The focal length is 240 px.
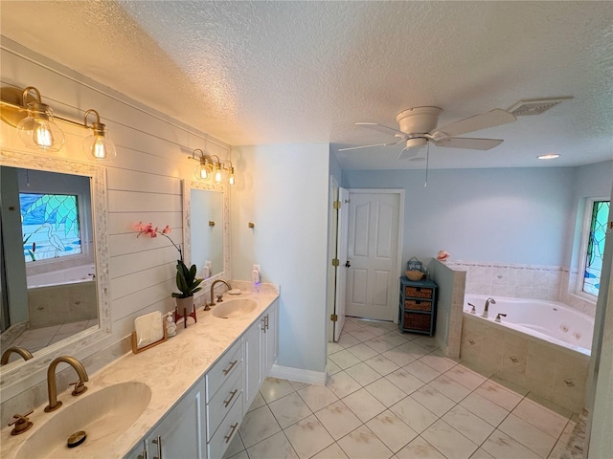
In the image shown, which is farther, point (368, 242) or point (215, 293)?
point (368, 242)

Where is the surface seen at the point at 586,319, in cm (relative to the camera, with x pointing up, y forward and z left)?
(-103, 271, -319)

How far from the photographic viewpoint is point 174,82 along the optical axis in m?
1.21

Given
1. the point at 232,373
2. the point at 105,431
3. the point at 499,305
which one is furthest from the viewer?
the point at 499,305

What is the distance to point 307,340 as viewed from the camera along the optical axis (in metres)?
2.39

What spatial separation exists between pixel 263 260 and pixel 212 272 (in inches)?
19.8

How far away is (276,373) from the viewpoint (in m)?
2.48

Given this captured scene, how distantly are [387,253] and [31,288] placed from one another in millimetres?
3694

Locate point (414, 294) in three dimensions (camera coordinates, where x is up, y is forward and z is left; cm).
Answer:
(-90, 330, -150)

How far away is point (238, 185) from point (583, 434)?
2911 millimetres

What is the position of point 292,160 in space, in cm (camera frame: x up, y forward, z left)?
(67, 229, 13)

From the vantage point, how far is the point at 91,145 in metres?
1.12

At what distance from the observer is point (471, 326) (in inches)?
109

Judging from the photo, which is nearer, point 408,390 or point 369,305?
point 408,390

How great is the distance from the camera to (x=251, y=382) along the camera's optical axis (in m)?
1.84

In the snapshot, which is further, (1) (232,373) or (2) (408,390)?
(2) (408,390)

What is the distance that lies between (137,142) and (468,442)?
3115mm

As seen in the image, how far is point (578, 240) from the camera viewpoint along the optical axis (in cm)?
305

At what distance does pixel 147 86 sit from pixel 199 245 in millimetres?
1174

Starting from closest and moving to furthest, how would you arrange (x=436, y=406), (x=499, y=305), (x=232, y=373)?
(x=232, y=373)
(x=436, y=406)
(x=499, y=305)

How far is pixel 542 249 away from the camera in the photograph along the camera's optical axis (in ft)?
10.6

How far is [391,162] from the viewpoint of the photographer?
3.07m

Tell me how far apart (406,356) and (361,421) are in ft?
3.93
